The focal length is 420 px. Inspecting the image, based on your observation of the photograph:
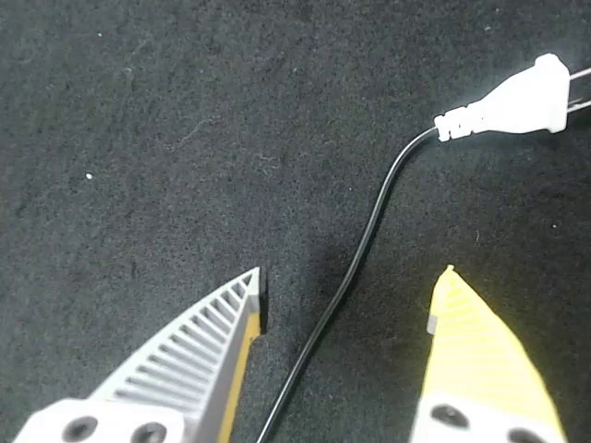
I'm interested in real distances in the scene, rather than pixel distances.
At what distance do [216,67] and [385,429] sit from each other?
0.145 meters

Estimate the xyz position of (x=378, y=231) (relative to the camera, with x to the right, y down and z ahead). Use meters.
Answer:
(0.033, 0.005, 0.151)

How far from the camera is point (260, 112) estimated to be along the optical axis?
0.518ft

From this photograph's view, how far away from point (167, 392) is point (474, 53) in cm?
14.8

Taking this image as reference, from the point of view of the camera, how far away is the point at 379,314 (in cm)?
14.9

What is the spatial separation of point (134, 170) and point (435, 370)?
0.414ft

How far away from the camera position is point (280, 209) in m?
0.155

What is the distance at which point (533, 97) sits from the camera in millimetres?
132

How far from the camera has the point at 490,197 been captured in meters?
0.148

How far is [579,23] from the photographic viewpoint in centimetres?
14.9

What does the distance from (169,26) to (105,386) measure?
13.5cm

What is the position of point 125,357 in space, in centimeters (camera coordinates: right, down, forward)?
(-6.0, 5.3, 15.9)

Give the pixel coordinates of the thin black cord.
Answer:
(369,231)

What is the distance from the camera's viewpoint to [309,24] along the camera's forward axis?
0.158 meters

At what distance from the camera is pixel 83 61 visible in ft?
0.546

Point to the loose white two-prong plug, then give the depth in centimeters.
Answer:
[512, 101], 13.5 centimeters
